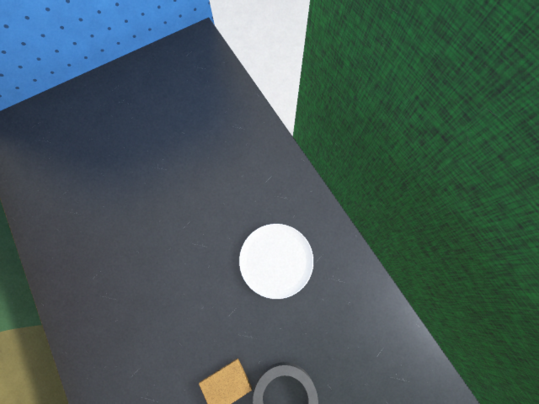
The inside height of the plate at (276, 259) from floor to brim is 8 mm.
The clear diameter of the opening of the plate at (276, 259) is 139 mm.
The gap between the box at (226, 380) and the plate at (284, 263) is 113 mm.
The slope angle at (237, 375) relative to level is 1 deg.
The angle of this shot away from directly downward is 17 deg.
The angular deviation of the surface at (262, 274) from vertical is 90 deg.
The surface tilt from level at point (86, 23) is 90 deg.
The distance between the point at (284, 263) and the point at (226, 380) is 219 mm.
